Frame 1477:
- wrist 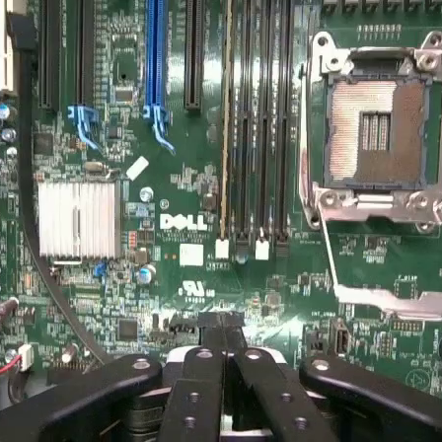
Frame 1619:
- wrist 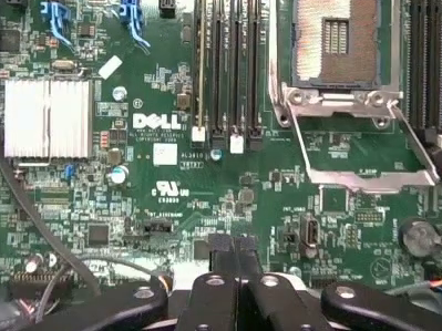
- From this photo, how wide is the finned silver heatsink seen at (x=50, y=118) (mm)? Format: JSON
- {"estimate_mm": 45}
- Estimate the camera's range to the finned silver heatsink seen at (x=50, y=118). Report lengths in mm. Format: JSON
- {"estimate_mm": 231}
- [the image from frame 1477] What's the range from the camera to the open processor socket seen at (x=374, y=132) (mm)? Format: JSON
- {"estimate_mm": 202}
